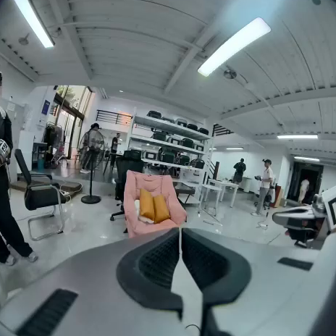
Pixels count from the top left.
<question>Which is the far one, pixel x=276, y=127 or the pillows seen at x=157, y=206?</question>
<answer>Pixel x=276, y=127.</answer>
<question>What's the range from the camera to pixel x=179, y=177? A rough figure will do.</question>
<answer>3.2 meters.</answer>
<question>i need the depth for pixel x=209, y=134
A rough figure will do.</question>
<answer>3.1 meters.</answer>
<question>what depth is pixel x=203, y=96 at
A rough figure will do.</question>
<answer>2.6 meters.</answer>
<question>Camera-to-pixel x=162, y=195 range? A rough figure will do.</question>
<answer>1.4 meters.</answer>
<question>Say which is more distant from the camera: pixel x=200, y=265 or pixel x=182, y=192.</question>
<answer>Pixel x=182, y=192.</answer>
